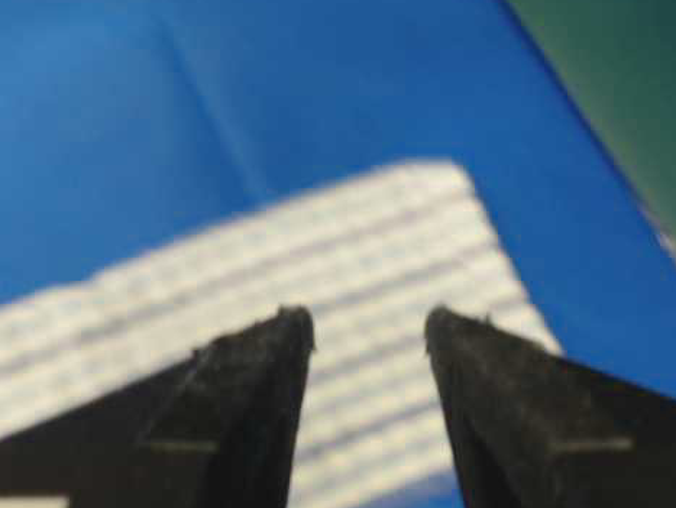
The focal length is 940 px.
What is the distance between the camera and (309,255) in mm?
392

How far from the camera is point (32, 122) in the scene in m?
0.43

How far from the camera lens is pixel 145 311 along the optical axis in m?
0.37

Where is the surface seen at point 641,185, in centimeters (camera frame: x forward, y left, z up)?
(42.3, -13.7, 3.1)

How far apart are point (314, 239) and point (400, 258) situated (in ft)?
0.12

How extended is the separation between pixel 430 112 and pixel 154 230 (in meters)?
0.14

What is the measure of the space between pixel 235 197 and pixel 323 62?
0.297 ft

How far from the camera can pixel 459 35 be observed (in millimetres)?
471

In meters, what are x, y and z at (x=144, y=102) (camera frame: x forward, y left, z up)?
(0.437, 0.089, 0.070)

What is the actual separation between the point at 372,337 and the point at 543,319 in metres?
0.07

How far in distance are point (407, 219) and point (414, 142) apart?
0.04 meters

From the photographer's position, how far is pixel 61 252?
0.39 metres

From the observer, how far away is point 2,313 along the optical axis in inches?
14.61

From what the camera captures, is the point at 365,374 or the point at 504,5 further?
the point at 504,5

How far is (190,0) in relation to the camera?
474 millimetres

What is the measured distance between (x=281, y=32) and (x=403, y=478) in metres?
0.23

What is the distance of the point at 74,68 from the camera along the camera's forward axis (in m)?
0.45

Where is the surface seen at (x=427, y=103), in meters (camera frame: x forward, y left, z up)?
(0.446, -0.042, 0.071)

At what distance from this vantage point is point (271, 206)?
1.335 ft
